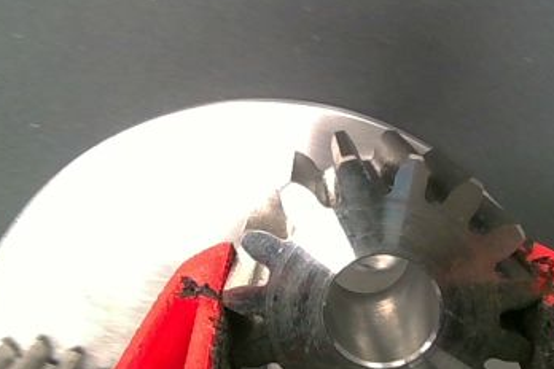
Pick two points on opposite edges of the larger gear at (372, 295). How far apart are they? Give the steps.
True size ≈ 3.6 cm
Opposite edges: (252, 218), (482, 366)
Apparent size = √((482 − 252)² + (366 − 218)²) = 274 px
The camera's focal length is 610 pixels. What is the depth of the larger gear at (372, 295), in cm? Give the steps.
Depth = focal length × true size ÷ apparent size = 610 × 3.6 ÷ 274 = 8.0 cm
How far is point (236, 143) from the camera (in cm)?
13.2
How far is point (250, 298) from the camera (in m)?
0.08
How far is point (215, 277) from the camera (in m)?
0.08
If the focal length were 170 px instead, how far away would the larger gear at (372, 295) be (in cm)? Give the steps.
Depth = focal length × true size ÷ apparent size = 170 × 3.6 ÷ 274 = 2.2 cm
